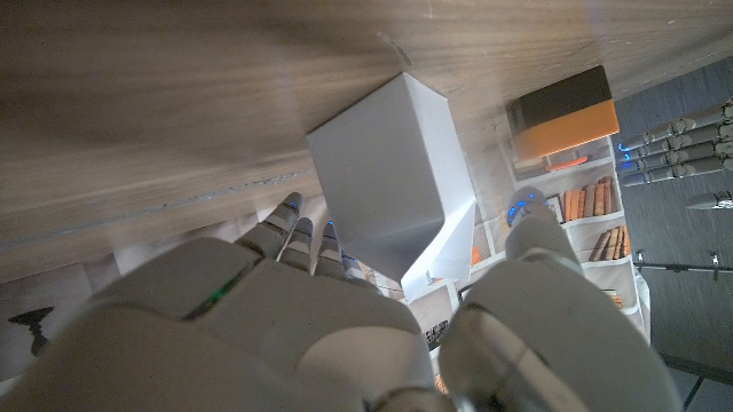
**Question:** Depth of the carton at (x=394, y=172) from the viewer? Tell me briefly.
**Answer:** 143 mm.

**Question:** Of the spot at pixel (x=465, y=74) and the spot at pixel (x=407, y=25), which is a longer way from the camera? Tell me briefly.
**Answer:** The spot at pixel (x=465, y=74), I'd say.

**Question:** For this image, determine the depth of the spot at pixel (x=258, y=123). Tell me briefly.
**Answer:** Close to 135 mm.

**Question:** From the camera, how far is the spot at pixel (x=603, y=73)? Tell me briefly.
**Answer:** Looks like 252 mm.

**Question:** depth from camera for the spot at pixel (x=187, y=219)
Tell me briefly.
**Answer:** The camera is 339 mm from the spot at pixel (x=187, y=219).

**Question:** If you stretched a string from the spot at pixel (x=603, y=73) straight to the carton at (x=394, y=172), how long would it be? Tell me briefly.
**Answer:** About 263 mm apart.

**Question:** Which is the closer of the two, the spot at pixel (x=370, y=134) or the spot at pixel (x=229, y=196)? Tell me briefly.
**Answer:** It looks like the spot at pixel (x=370, y=134) is nearer.

